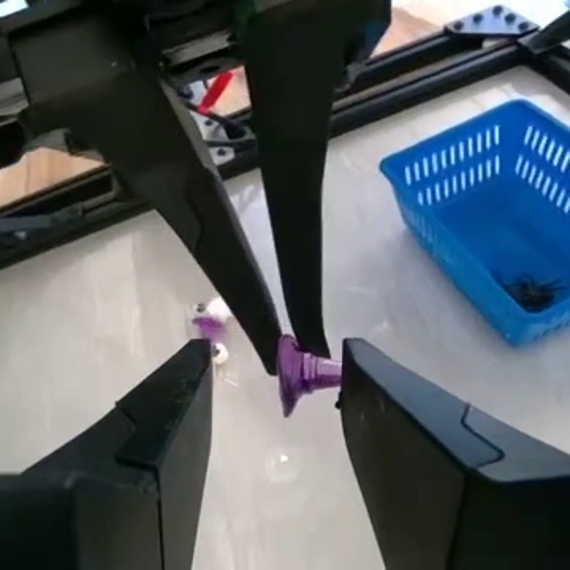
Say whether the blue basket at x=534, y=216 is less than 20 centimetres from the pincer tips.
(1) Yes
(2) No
(2) No
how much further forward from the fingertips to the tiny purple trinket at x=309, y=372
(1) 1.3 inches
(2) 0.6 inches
(2) 0.6 inches
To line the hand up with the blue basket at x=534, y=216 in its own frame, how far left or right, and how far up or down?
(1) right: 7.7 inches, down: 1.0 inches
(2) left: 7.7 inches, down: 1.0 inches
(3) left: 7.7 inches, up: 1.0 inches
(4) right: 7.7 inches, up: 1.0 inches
(1) right: 7.7 inches, down: 1.0 inches
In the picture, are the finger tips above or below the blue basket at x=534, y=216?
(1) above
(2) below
(2) below
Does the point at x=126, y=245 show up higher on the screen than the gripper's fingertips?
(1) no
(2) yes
(2) yes
